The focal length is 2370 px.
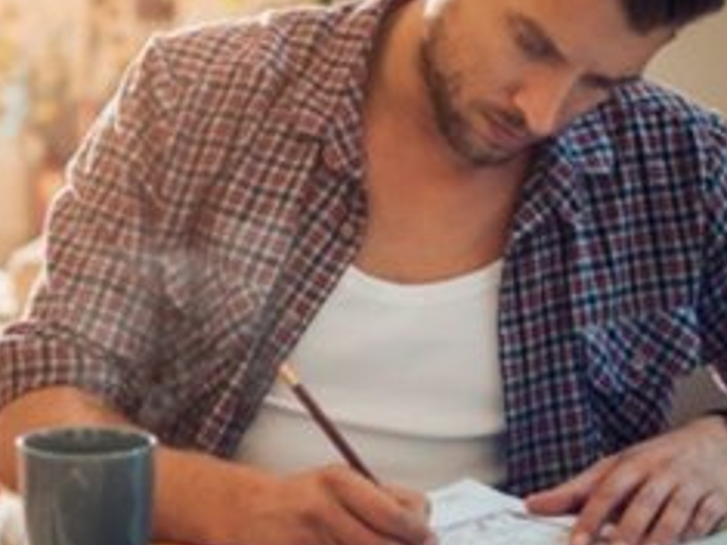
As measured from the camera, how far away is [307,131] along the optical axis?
6.52 feet

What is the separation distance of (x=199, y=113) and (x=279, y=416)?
0.27m

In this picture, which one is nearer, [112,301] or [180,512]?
[180,512]

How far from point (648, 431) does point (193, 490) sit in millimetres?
594

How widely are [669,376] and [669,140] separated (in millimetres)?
208

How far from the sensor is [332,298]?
197cm

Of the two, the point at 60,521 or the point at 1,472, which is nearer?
the point at 60,521

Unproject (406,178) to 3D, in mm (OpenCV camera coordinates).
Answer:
(37, -81, 2024)

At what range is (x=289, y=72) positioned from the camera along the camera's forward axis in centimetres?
203

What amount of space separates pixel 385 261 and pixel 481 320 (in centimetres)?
9

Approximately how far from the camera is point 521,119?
1861 mm

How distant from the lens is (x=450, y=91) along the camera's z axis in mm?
1906

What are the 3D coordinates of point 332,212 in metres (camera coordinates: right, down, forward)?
(-0.03, -0.05, 1.98)

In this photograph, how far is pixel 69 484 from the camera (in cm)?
142

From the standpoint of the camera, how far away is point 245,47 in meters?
2.06

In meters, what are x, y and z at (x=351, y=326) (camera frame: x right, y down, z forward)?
(-0.01, 0.04, 1.96)

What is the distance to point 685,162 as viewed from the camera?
6.88ft

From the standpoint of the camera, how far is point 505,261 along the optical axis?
78.0 inches

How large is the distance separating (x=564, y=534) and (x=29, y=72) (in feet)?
14.4

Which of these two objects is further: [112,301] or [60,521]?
[112,301]

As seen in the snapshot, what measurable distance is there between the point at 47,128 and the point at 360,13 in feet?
13.3
